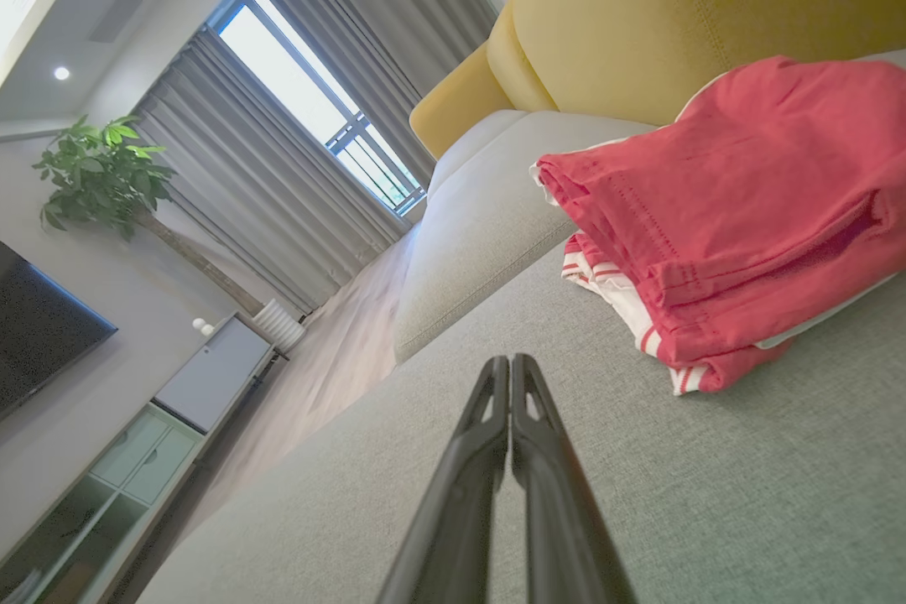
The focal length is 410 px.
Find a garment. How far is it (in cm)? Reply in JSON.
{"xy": [773, 210], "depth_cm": 17.7}
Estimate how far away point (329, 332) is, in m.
2.793
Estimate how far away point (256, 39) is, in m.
3.049
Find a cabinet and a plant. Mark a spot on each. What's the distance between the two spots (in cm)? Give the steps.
Cabinet: pixel (210, 369), depth: about 241.8 cm
Plant: pixel (102, 172), depth: about 246.5 cm
Difference across the image: about 144.3 cm
Depth difference = 246.5 - 241.8 = 4.7 cm
Total distance = sqrt(difference across the image^2 + depth difference^2) = sqrt(144.3^2 + 4.7^2) = 144.4 cm
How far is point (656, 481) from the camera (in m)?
0.172
